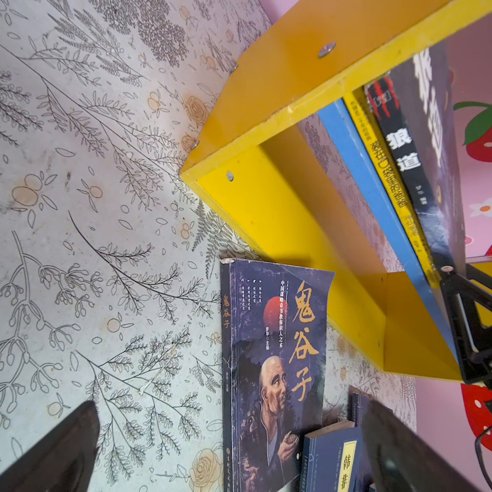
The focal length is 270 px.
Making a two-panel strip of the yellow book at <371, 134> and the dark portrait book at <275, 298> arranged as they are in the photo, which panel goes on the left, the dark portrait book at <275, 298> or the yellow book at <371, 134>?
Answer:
the dark portrait book
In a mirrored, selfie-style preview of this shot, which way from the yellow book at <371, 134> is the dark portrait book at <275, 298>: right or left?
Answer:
right
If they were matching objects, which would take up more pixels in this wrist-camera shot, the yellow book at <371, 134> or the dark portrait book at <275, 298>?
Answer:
the yellow book
